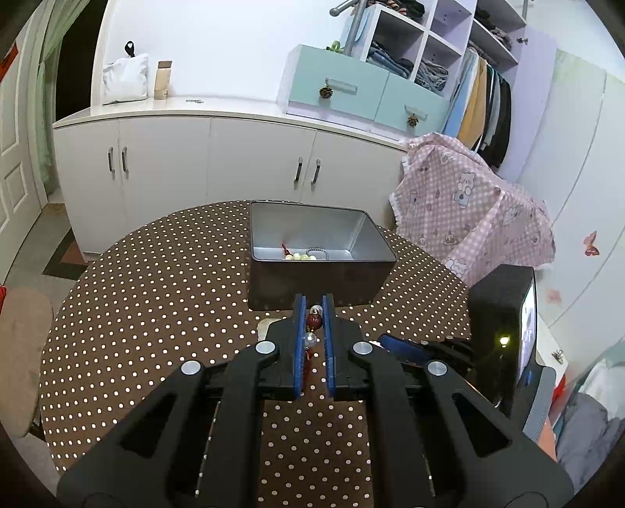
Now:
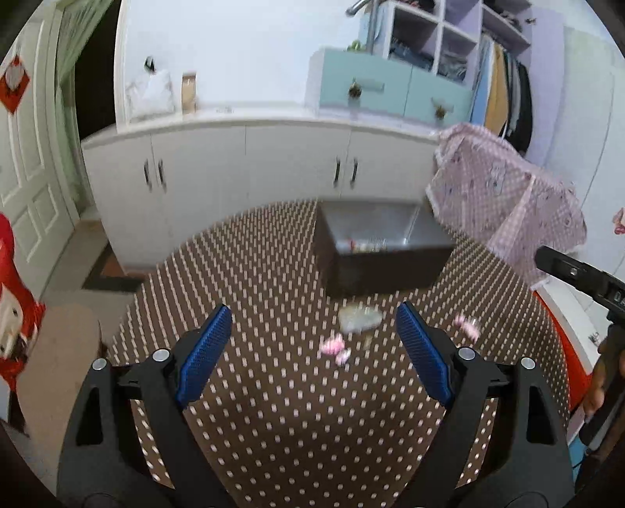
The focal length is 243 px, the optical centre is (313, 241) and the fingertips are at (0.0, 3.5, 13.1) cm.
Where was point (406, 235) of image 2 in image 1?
[348, 245]
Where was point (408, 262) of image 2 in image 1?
[342, 274]
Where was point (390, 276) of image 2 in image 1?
[321, 287]
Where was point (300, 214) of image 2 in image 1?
[244, 215]
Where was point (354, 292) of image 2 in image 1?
[279, 304]
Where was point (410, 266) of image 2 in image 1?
[345, 279]
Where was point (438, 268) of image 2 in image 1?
[380, 282]
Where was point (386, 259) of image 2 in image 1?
[314, 269]
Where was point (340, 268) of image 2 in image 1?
[260, 277]
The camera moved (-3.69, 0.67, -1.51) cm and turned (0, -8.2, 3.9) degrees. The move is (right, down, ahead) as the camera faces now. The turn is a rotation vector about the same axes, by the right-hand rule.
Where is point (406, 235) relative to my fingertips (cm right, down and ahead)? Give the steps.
In image 1: (348, 245)
Lens distortion: too large to triangulate
Estimated depth: about 23.8 cm
Right of the camera: about 9.5 cm
Down from the camera: about -0.7 cm
Offset = (right, down, depth) - fingertips = (9.5, -0.7, 23.8) - (0.0, 3.5, 13.1) = (9.5, -4.2, 10.7) cm
Between the fingers? no
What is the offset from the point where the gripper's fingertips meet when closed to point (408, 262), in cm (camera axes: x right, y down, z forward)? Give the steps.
In image 1: (342, 274)
Lens distortion: too large to triangulate
Estimated depth: about 22.9 cm
Right of the camera: about 9.4 cm
Down from the camera: about 2.1 cm
Offset = (right, down, depth) - fingertips = (9.4, 2.1, 22.9) - (0.0, 3.5, 13.1) = (9.4, -1.4, 9.8) cm
Between the fingers? no
